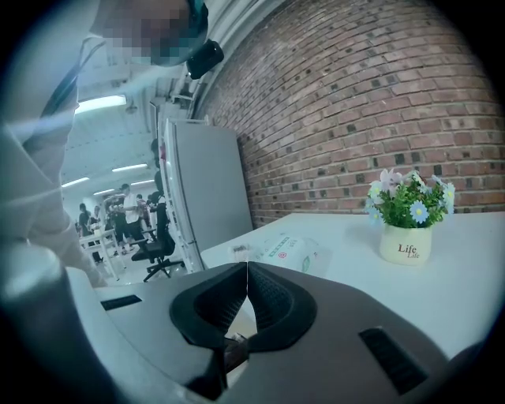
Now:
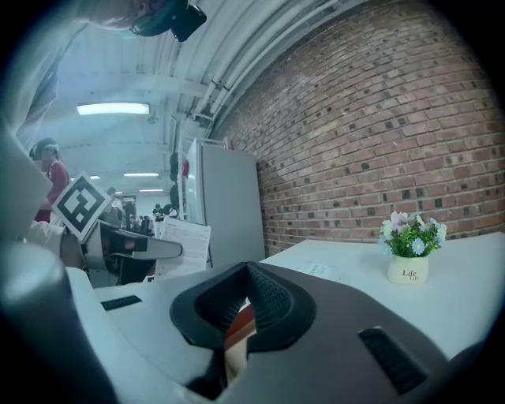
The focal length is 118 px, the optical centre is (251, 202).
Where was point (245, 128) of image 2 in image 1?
[225, 103]
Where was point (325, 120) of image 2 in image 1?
[304, 83]
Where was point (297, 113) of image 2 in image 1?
[275, 79]
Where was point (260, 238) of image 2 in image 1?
[247, 216]
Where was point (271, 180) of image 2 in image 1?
[254, 153]
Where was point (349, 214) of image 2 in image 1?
[336, 182]
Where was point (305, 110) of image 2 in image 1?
[283, 75]
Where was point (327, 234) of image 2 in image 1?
[313, 206]
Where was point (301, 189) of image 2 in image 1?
[284, 160]
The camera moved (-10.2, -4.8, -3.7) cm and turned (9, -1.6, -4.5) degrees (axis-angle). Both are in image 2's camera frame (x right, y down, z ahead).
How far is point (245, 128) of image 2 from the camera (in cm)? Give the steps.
Same point in image 1: (225, 103)
Lens distortion: too large to triangulate
Estimated depth ≈ 123.5 cm
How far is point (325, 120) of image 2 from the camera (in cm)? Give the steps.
Same point in image 1: (304, 83)
Lens distortion: too large to triangulate
Estimated depth ≈ 59.2 cm
